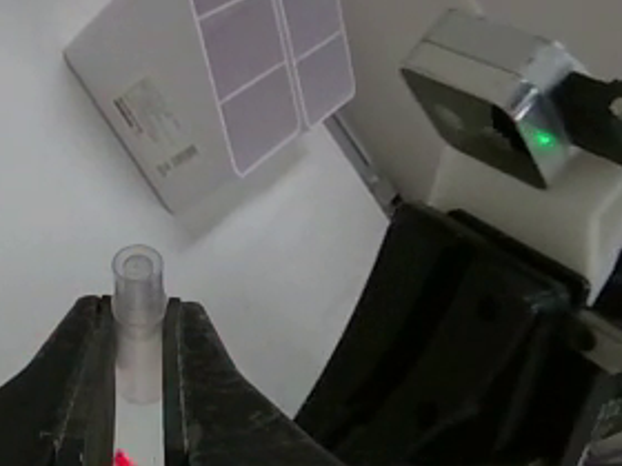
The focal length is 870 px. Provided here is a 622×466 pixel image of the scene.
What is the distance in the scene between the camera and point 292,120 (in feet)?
2.098

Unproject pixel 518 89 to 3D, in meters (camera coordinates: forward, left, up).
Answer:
(0.226, -0.051, 0.036)

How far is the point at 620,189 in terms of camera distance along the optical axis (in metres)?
0.238

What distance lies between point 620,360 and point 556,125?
6.2 centimetres

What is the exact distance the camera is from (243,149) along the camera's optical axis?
23.60 inches

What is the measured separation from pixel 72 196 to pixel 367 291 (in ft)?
1.093

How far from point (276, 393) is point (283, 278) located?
94mm

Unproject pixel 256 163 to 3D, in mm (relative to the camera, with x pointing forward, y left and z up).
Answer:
(596, 38, 48)

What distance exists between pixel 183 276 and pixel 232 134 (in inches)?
4.07

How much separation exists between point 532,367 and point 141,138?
403mm

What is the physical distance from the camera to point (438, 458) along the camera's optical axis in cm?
24.9

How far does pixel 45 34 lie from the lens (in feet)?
1.908

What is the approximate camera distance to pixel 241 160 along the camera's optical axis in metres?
0.593

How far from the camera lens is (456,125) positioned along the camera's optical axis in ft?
0.823

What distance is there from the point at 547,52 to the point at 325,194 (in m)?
0.530

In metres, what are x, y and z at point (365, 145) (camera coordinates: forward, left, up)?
(0.874, -0.051, 0.087)

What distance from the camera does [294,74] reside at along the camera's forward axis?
628mm

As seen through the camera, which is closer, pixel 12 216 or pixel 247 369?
pixel 12 216

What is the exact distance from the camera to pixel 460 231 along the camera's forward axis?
253 mm
